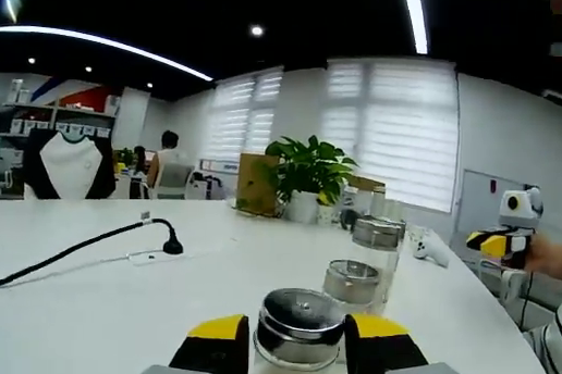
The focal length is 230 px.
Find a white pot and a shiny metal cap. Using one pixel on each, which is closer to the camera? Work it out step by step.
White pot: pixel (303, 207), depth: about 90.3 cm
Shiny metal cap: pixel (351, 283), depth: about 16.2 cm
Depths: 16.2 < 90.3
Closer: shiny metal cap
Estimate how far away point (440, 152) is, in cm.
202.6
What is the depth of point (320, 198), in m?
0.917
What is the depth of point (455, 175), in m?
1.956
